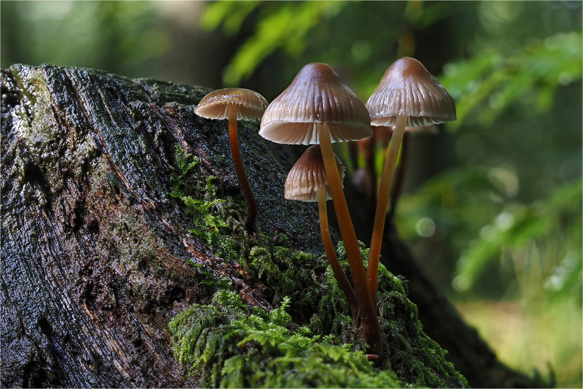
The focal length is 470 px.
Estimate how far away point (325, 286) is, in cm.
14.8
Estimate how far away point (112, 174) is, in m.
0.150
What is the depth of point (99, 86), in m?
0.169
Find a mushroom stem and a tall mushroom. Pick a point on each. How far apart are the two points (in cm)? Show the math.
Mushroom stem: at (351, 245), depth: about 13.1 cm
Tall mushroom: at (324, 126), depth: about 13.1 cm
Offset across the image: about 3.4 cm
Depth offset = 13.1 - 13.1 = 0.0 cm
Straight-line distance = sqrt(offset across the image^2 + depth offset^2) = sqrt(3.4^2 + 0.0^2) = 3.4 cm
